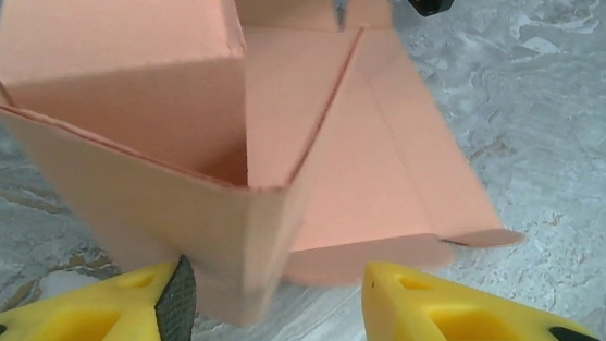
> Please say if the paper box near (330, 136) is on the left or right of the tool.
right
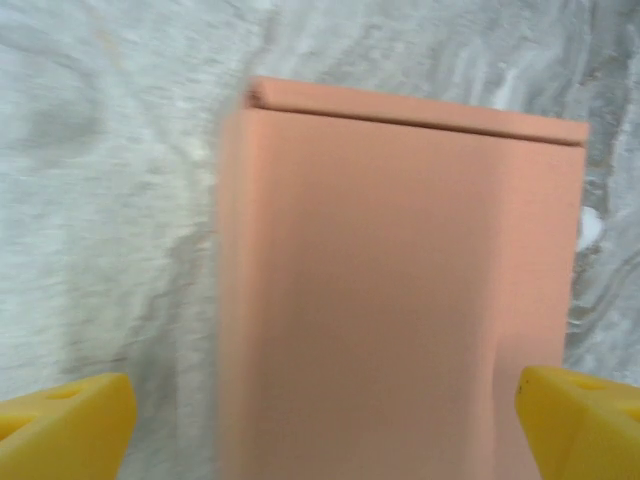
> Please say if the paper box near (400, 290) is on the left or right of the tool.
right
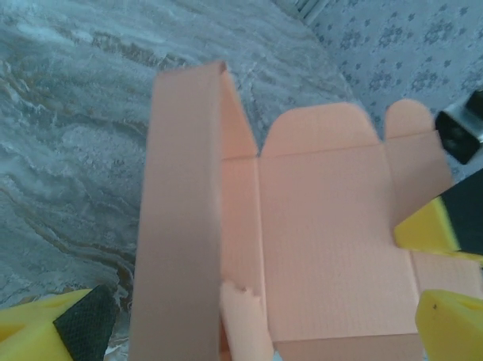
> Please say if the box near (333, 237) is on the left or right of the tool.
right
